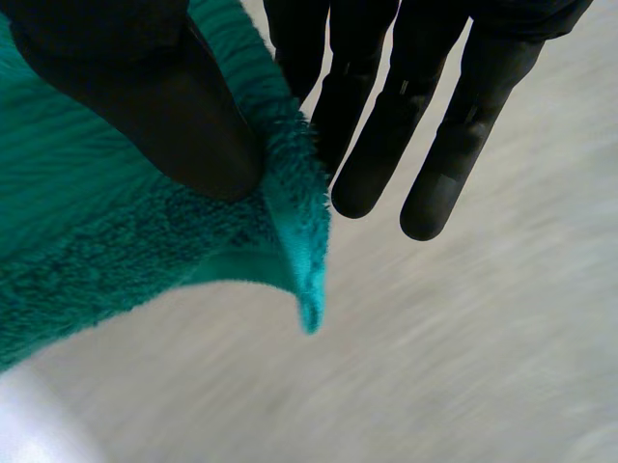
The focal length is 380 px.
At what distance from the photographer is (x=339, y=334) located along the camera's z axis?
23.93 inches

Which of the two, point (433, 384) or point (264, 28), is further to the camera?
point (433, 384)

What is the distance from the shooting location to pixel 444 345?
65.2cm

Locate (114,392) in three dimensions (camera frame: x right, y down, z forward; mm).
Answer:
(-274, 235, 540)

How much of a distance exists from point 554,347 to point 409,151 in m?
0.465

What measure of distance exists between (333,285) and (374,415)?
23.9 cm

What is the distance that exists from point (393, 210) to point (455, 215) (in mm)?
113

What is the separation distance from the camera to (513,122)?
645 millimetres

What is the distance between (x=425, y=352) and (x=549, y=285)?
0.269m

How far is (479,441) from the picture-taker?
685mm

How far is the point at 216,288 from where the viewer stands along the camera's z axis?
55.8 cm

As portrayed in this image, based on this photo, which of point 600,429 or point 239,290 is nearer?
point 239,290

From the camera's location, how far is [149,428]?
55.5cm

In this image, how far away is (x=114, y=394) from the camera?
0.540 meters

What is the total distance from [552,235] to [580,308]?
6.17 inches

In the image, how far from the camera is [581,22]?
2.160 feet

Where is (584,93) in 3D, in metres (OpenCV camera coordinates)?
(0.498, -0.242, 0.672)

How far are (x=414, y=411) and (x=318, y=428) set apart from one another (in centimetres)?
17.1

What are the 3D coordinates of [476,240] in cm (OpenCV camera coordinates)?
(29.2, 2.1, 64.8)

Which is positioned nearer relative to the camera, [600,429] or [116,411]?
[116,411]

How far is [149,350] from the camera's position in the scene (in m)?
0.545
